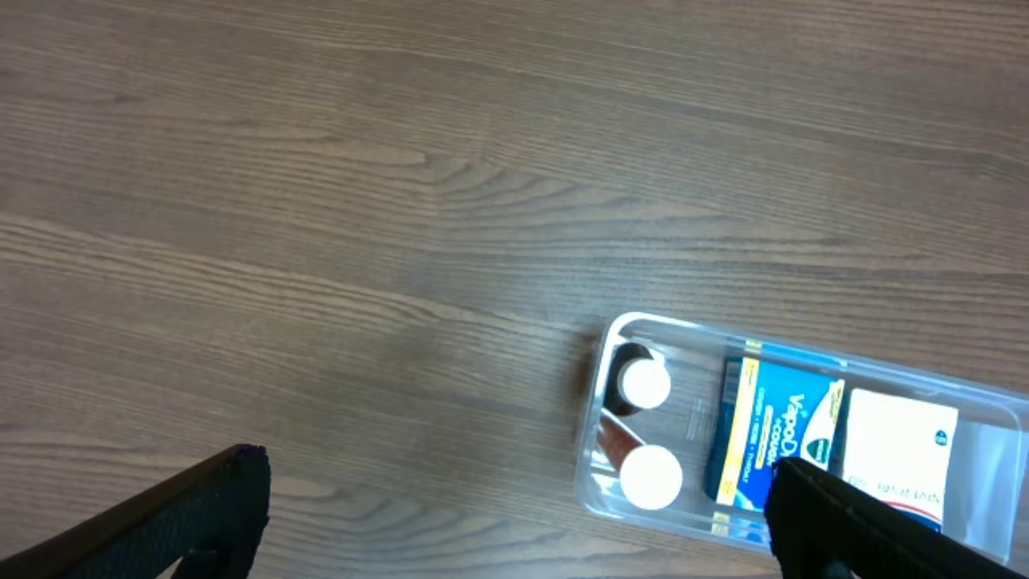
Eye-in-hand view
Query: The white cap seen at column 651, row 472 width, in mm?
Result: 34 millimeters.
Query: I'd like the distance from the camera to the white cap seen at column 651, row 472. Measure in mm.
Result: 286 millimeters.
